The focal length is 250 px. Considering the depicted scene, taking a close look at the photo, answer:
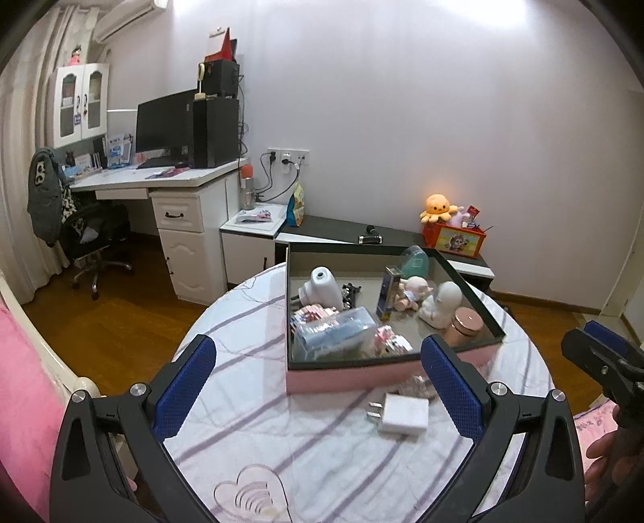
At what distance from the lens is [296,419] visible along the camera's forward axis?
0.215m

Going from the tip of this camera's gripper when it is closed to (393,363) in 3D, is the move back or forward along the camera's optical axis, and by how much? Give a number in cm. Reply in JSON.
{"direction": "forward", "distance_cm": 9.9}

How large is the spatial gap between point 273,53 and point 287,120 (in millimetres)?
444

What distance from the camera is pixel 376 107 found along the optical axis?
1104 millimetres

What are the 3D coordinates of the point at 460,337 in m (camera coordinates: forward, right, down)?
(0.272, 0.186, 0.094)

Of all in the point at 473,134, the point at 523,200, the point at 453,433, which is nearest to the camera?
the point at 453,433

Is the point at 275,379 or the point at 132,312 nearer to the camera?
the point at 275,379

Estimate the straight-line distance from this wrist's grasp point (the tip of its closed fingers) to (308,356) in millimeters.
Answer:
115

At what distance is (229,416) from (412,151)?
1.404m

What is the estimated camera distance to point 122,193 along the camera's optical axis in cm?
98.5

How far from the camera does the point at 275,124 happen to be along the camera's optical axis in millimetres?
1235

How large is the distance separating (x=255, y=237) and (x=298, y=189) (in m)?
0.357

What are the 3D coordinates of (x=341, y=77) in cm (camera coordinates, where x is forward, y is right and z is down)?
(104.0, 13.4, -100.1)

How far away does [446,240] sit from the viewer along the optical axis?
1.202m

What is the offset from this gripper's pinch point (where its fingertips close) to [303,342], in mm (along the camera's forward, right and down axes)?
(105, -12, 41)

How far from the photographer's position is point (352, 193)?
1.384 metres

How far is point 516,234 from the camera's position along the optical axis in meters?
1.282

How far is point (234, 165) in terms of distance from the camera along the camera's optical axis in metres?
1.214

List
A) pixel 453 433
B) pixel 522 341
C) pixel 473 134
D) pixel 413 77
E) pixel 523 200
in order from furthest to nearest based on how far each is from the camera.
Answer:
1. pixel 523 200
2. pixel 473 134
3. pixel 413 77
4. pixel 522 341
5. pixel 453 433

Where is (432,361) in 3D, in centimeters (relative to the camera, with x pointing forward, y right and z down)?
(9.4, 5.1, 4.2)

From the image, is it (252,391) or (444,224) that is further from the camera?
(444,224)

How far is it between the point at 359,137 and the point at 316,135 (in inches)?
9.36

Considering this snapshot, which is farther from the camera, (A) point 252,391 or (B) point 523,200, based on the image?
(B) point 523,200

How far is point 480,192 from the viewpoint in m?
1.217

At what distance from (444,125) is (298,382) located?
4.658ft

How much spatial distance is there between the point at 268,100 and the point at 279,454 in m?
1.498

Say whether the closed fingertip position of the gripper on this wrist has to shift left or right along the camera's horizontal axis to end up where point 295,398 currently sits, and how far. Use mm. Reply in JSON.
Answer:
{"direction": "left", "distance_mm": 22}
